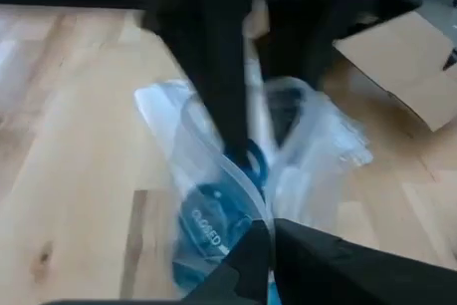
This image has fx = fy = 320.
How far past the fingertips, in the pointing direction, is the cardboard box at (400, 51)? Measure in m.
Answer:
Roughly 0.27 m ahead of the tips.
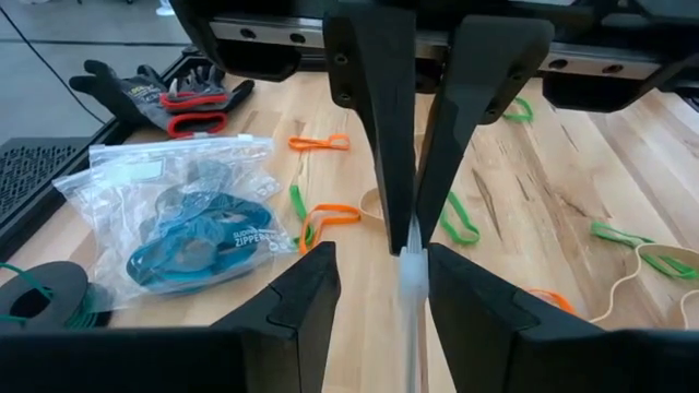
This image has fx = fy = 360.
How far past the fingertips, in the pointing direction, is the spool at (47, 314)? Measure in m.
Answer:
Roughly 0.09 m ahead of the tips.
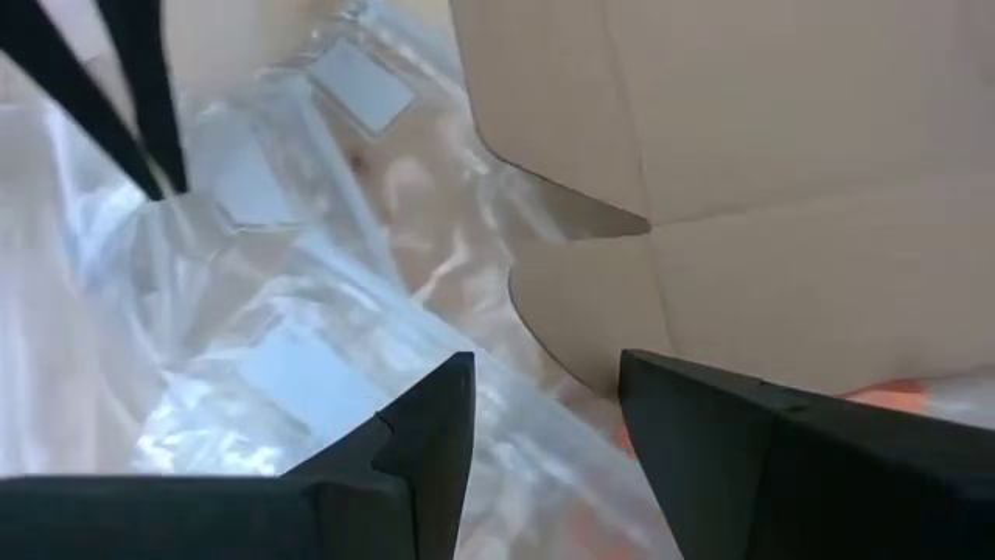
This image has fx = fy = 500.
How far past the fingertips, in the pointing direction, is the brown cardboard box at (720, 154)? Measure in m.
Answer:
Roughly 0.04 m ahead of the tips.
